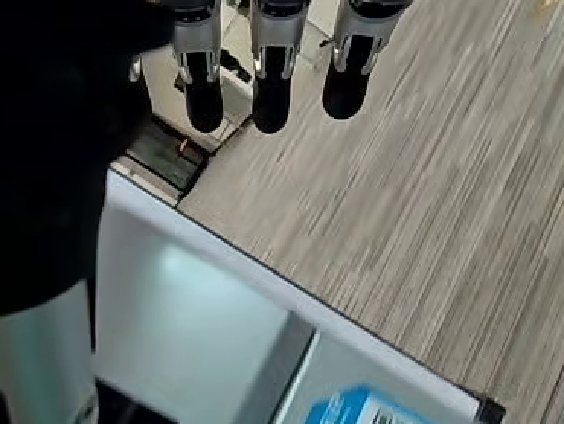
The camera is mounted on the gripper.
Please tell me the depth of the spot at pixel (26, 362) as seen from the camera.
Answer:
The camera sees the spot at pixel (26, 362) at a depth of 6 cm.
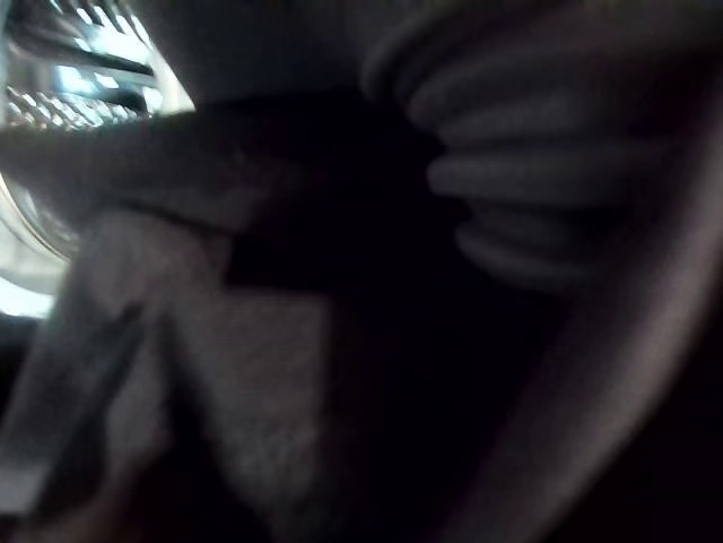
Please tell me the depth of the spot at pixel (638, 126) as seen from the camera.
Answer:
The camera sees the spot at pixel (638, 126) at a depth of 4 cm.
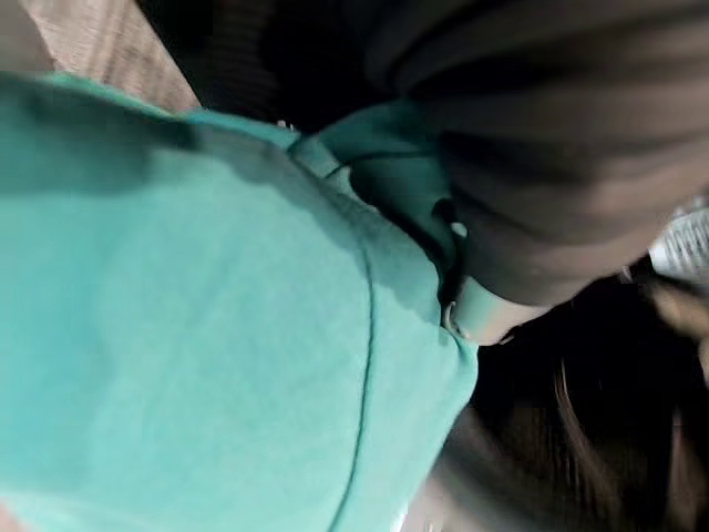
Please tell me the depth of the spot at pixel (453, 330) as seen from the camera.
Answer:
The camera sees the spot at pixel (453, 330) at a depth of 10 cm.
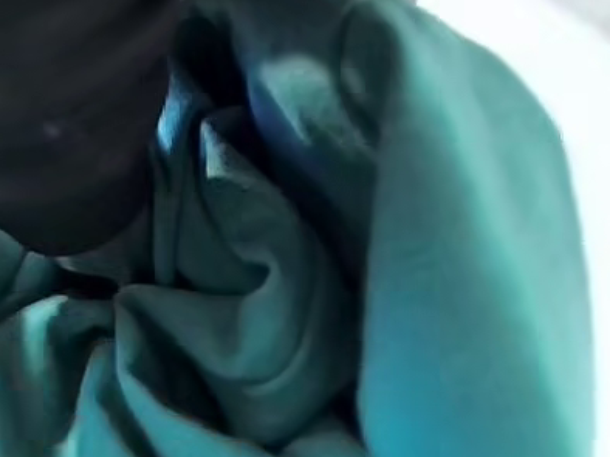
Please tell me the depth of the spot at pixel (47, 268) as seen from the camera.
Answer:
The camera sees the spot at pixel (47, 268) at a depth of 9 cm.
